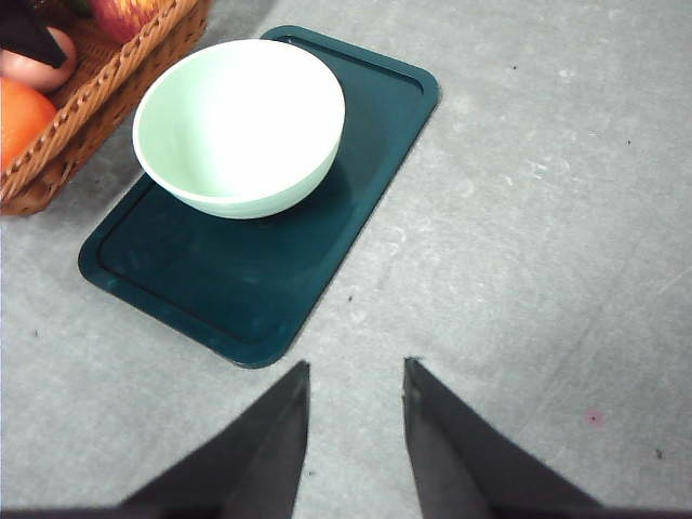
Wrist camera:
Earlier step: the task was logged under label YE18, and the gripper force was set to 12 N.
Prompt: Depth estimate for the dark tray at (x=260, y=287), please. Use millimeters.
Response: 322 mm

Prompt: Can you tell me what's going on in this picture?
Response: A pale green bowl sits on a dark tray on a grey surface, with part of a wicker basket in the corner and two dark gripper fingers reaching in from the bottom.

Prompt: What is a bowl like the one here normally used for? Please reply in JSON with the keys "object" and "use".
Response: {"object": "bowl", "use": "holding or serving food"}

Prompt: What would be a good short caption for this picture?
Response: Tabletop view past a gripper

Prompt: What's the depth to the point at (x=486, y=277)? Use millimeters.
Response: 321 mm

Prompt: Is the point at (x=657, y=410) further away from the camera than the point at (x=402, y=184)? Reply YES or NO.
Response: NO

Prompt: Check whether the distance from the camera to the pale green bowl at (x=238, y=123) is below 600 mm. Reply YES or NO.
Response: YES

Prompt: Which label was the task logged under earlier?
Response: The task was logged under label YE18.

